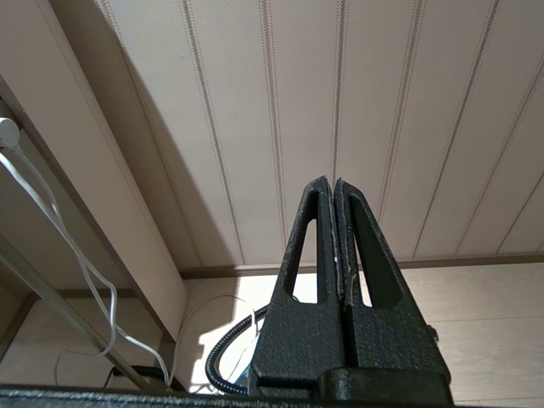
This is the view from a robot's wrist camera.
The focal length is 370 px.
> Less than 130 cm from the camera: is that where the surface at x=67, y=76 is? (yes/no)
Yes.
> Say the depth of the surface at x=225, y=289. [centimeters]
About 98.6 cm.
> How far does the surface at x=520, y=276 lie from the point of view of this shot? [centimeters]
About 89.6 cm.
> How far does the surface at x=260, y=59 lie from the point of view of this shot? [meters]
About 0.580 m.
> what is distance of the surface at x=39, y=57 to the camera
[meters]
About 0.504 m.
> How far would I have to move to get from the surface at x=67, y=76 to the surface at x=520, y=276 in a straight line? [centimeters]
About 108.1 cm.
